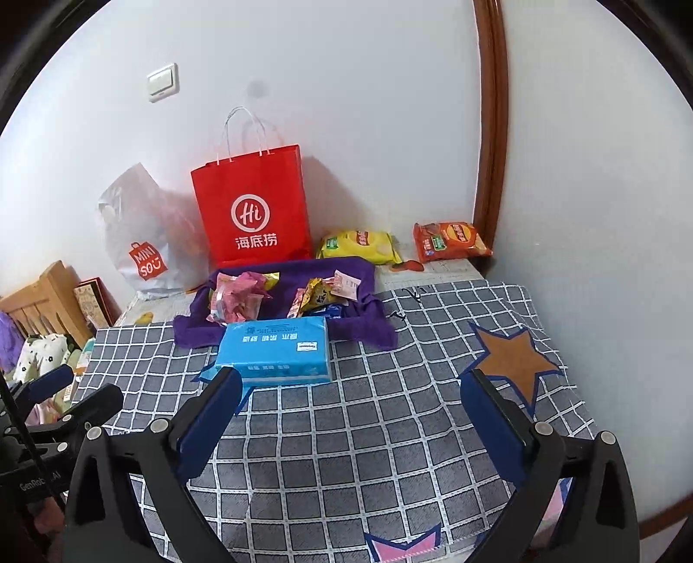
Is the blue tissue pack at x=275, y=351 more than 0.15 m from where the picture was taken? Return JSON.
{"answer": true}
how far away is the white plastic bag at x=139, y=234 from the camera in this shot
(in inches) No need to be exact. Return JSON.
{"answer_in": 17}
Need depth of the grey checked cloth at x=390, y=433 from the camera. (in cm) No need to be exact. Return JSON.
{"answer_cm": 29}
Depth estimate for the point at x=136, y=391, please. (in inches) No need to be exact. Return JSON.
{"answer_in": 13}
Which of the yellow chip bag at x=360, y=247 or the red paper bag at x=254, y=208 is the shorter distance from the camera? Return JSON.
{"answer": "red paper bag"}
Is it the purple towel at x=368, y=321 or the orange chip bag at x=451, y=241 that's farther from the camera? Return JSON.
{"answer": "orange chip bag"}
